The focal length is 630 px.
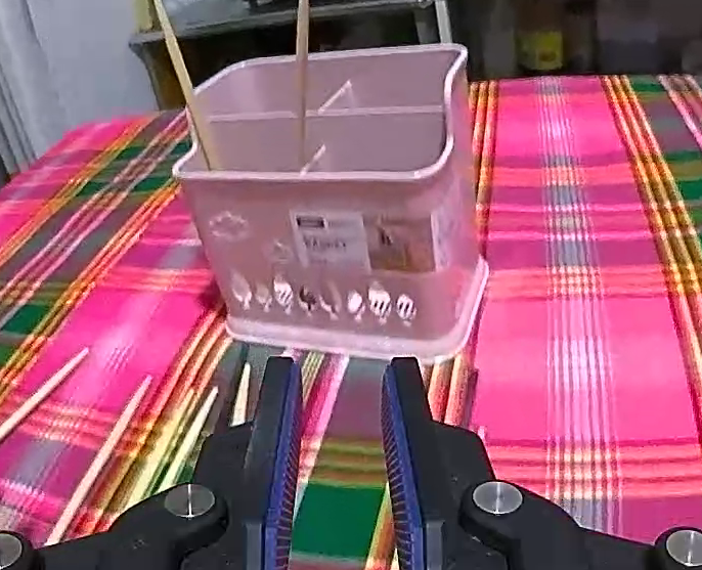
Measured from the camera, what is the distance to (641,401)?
27.6 centimetres

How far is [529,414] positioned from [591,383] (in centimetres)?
3.6

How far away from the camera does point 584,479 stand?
25.1 cm

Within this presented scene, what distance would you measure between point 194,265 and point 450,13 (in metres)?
0.95

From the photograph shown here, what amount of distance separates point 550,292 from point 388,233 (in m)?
0.12

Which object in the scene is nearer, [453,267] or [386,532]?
[386,532]

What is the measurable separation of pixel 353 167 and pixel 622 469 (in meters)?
0.20

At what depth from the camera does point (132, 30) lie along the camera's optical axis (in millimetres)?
1359

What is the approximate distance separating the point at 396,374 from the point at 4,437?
1.023 ft

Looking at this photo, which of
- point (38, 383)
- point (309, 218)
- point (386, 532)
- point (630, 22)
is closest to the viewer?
point (386, 532)

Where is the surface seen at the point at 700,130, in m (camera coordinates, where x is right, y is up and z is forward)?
(0.306, 0.127, 0.477)

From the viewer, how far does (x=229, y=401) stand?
33.0 centimetres

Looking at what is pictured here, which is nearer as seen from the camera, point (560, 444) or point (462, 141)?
point (560, 444)

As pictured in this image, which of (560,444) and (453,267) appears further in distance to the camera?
(453,267)

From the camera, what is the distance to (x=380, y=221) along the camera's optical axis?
11.34 inches

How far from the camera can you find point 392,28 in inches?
49.46

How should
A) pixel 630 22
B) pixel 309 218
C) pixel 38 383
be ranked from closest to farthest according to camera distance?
pixel 309 218
pixel 38 383
pixel 630 22

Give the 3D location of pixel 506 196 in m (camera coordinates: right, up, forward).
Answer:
(0.114, 0.063, 0.450)

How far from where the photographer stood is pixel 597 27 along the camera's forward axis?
4.404ft

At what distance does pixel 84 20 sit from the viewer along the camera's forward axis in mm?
1220

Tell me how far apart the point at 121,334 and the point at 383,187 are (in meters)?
0.22

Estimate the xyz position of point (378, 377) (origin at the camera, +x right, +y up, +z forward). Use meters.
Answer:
(0.014, -0.048, 0.328)

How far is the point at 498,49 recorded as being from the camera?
4.755ft
